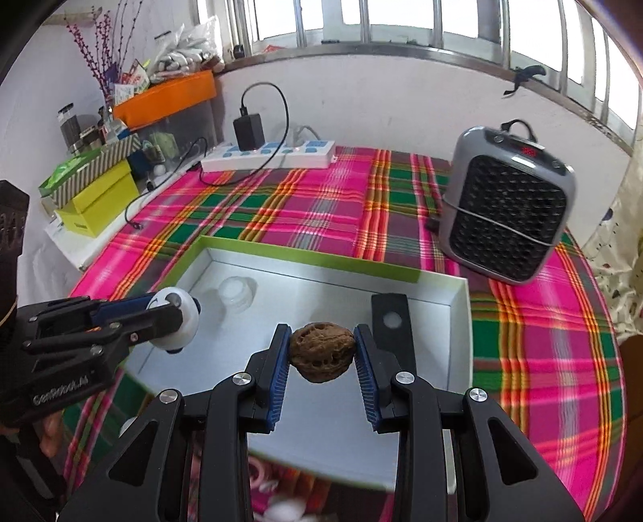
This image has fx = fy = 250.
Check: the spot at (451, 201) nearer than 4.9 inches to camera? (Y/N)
N
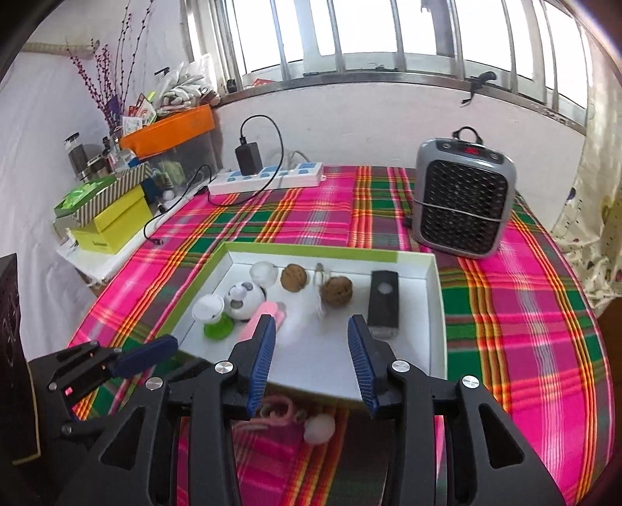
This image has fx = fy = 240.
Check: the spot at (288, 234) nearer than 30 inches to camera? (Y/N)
Y
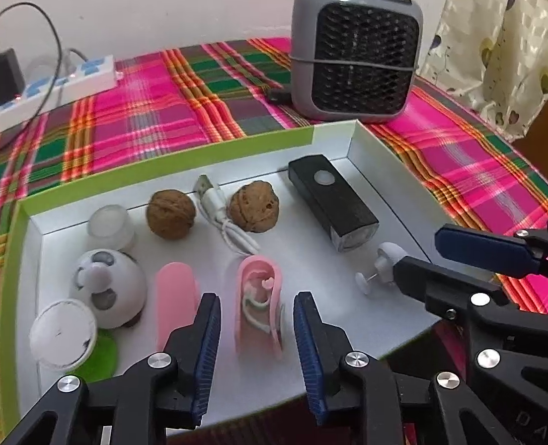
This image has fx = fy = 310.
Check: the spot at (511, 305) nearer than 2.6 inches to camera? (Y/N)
N
